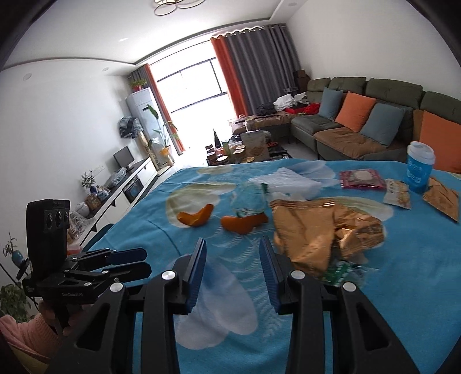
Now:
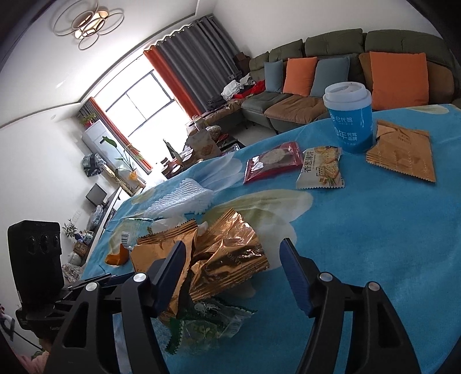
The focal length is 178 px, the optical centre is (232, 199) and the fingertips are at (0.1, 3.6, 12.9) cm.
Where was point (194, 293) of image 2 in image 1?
[344, 250]
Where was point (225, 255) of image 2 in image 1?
[367, 226]
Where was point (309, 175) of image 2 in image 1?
[392, 196]
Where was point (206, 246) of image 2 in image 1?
[344, 220]
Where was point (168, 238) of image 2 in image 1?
[300, 208]
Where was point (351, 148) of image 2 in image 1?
[414, 187]
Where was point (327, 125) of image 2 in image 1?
[398, 167]
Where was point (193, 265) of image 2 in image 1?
[338, 231]
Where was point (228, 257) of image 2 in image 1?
[368, 228]
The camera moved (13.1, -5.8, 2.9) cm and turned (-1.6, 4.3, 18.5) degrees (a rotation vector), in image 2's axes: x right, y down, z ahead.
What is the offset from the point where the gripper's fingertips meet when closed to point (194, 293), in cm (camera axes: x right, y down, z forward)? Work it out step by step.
Same point in image 1: (344, 250)
Lens distortion: too large to triangulate
Estimated depth ≈ 11.6 cm
Right of the camera ≈ -2.8 cm
Down from the camera ≈ 7.0 cm
From the fingertips = (right, down, depth) - fingertips = (-2.8, 7.0, 11.6) - (0.1, 3.6, 12.9) = (-2.9, 3.4, -1.3) cm
Between the fingers? no
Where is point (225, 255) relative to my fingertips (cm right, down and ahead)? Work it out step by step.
Same point in image 1: (367, 226)
Lens distortion: too large to triangulate
Estimated depth ≈ 12.4 cm
Right of the camera ≈ -0.5 cm
Down from the camera ≈ 4.1 cm
From the fingertips = (right, down, depth) - fingertips = (-0.5, 4.1, 12.4) - (0.1, 3.6, 12.9) = (-0.6, 0.5, -0.5) cm
Between the fingers? yes
